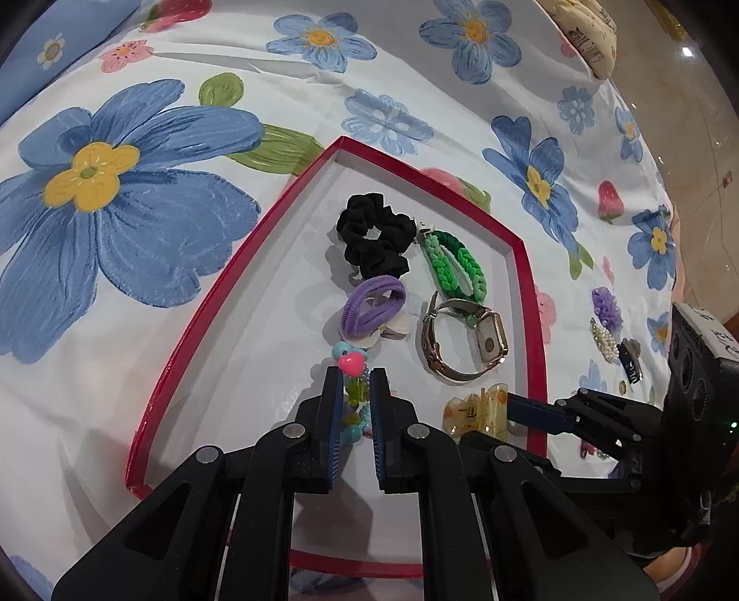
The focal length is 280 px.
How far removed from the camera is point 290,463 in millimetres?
68

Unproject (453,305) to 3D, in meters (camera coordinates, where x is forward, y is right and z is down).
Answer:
(0.196, 0.070, 0.001)

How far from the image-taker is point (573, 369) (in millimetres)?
234

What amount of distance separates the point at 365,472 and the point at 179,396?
0.095m

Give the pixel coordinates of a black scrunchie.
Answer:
(374, 236)

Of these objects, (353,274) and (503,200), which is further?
(503,200)

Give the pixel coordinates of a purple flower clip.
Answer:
(605, 307)

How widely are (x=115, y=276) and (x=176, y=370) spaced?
7.0 centimetres

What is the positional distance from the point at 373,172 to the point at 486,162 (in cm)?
21.2

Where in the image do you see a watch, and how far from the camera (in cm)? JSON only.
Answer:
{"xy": [461, 342], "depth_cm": 18.8}

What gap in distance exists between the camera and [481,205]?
0.281 meters

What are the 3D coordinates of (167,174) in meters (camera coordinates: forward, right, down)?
(0.149, -0.129, -0.089)

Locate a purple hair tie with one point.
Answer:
[374, 304]

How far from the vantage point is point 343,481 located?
0.117 meters

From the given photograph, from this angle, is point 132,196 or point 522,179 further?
point 522,179

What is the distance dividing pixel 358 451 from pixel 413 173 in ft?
0.742

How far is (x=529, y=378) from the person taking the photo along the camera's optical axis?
18.3 centimetres

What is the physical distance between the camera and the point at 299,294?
0.160 m

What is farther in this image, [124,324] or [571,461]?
[571,461]

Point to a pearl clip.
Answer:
[605, 342]

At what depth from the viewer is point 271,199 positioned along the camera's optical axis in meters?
0.180

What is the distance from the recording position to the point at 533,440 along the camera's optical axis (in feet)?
0.494

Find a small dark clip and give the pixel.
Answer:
(631, 360)
